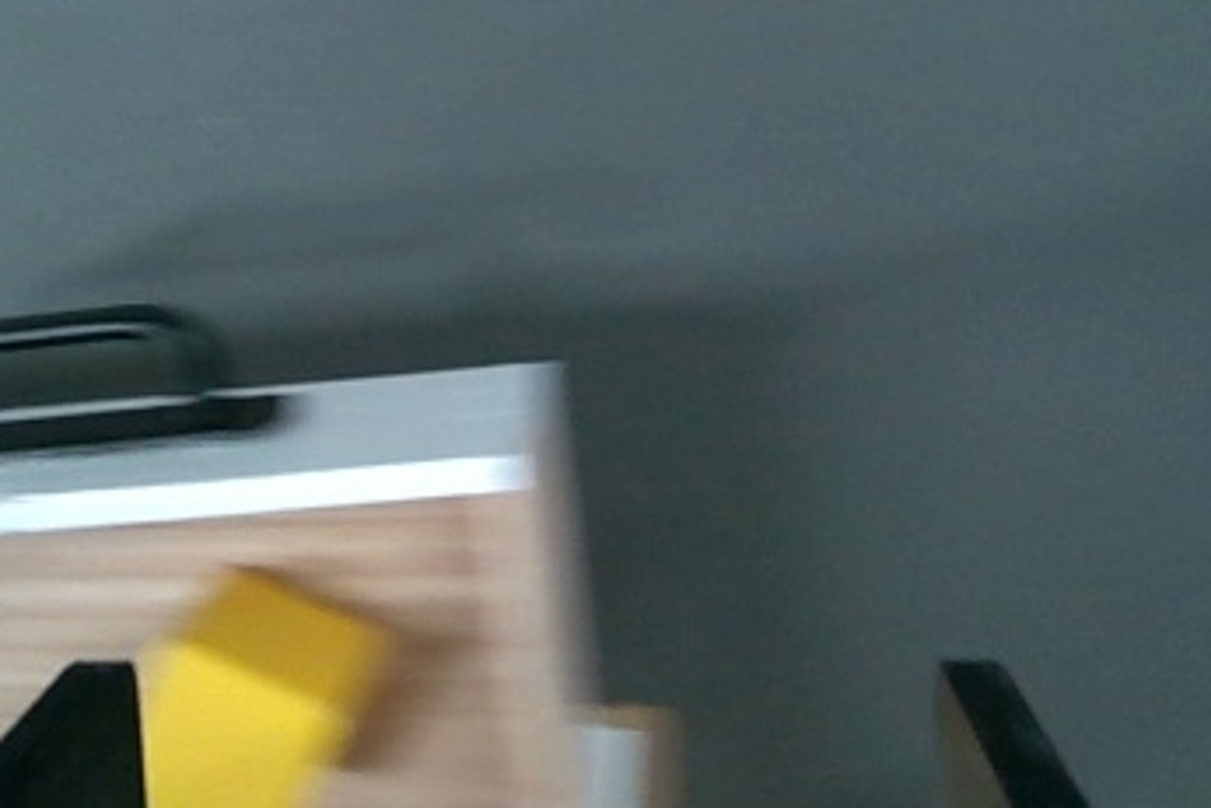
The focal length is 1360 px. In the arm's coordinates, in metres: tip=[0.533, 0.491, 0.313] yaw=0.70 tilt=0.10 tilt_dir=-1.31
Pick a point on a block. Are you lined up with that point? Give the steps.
Block: pixel (260, 704)
Spot straight below the gripper: (601, 210)
Error right in the picture ≈ -0.086 m
Error up in the picture ≈ -0.103 m
Picture right, in the arm's axes = (cos(yaw), sin(yaw)) = (cos(0.70), sin(0.70)) = (0.765, 0.644)
Picture up, in the arm's axes = (-sin(yaw), cos(yaw)) = (-0.644, 0.765)
Move = error right · picture right + error up · picture up = -0.086 · (0.765, 0.644) + (-0.103) · (-0.644, 0.765) = (0.001, -0.134) m
Goal = tip + move = (0.533, 0.491) + (0.001, -0.134) = (0.534, 0.357) m
Length of the move = √(0.001² + (-0.134)²) = 0.134 m
Lined up (within 0.02 m)? 0.134 ≥ 0.02, so no
